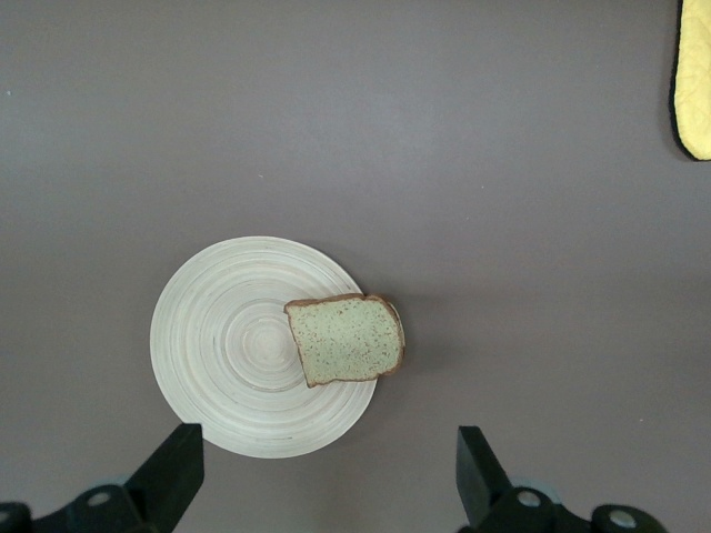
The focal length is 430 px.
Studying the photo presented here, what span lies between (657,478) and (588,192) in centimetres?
41.4

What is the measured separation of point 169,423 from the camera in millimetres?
623

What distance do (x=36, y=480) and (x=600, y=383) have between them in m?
0.835

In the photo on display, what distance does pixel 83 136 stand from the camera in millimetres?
551

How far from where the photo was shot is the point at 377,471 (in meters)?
0.619

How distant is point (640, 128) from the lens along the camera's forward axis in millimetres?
516

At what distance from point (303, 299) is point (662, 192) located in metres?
0.469

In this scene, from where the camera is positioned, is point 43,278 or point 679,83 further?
point 43,278

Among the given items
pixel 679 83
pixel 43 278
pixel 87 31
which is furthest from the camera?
pixel 43 278

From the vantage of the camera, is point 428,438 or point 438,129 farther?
point 428,438

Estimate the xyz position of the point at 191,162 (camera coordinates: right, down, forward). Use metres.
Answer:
(-0.215, -0.140, 0.551)

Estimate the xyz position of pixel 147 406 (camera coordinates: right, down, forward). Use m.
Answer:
(-0.307, 0.197, 0.619)

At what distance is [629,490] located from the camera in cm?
60.3

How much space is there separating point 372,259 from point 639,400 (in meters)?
0.409

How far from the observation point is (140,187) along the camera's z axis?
22.03 inches

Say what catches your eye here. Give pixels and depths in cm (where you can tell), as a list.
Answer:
- yellow quilted oven mitt [696, 78]
- pale wooden plate [222, 354]: 58.9 cm
- brown bread [346, 338]: 53.2 cm

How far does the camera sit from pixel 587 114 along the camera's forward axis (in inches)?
20.33

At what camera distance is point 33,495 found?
2.145 ft
